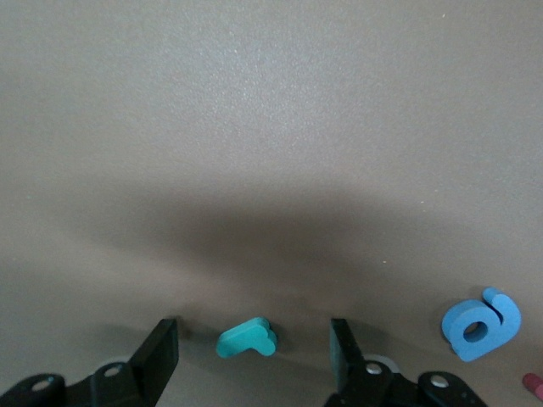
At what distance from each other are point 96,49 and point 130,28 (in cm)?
1.6

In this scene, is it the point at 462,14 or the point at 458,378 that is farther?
the point at 462,14

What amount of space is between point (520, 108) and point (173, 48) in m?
0.147

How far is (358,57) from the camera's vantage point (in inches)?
5.28

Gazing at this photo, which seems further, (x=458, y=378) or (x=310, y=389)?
(x=310, y=389)

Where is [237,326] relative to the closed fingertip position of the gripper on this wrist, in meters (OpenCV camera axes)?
(-0.006, -0.007, -0.012)

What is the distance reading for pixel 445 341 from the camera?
0.512 feet

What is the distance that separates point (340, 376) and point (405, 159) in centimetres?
9.3

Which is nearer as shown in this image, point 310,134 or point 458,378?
point 458,378

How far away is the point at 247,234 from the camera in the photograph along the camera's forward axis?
147 mm

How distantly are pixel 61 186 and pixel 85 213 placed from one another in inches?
0.60

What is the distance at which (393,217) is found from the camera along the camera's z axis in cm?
14.6

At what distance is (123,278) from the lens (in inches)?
5.85

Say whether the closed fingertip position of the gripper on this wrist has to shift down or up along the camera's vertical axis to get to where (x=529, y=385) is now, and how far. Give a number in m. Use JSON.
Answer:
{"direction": "down", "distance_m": 0.023}

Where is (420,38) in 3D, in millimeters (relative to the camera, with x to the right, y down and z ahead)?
(60, -69, 133)

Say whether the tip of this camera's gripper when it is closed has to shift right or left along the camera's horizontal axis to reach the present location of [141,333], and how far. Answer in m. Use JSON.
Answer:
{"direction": "left", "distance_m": 0.052}

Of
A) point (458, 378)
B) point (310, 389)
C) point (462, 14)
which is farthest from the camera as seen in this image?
point (310, 389)

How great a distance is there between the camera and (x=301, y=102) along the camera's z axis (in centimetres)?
13.7

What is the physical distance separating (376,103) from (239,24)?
64mm

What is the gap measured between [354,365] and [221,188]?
8.6 cm

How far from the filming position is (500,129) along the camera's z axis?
0.139m

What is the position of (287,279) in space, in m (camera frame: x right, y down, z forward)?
(0.006, 0.033, 0.150)

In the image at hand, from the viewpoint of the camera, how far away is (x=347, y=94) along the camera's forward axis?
0.448 feet

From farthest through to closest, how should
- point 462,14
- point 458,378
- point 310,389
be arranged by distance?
point 310,389 > point 462,14 > point 458,378

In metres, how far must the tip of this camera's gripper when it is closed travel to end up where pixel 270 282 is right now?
0.032

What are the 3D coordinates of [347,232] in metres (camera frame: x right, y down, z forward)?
(0.033, 0.011, 0.147)

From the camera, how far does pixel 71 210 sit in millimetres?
144
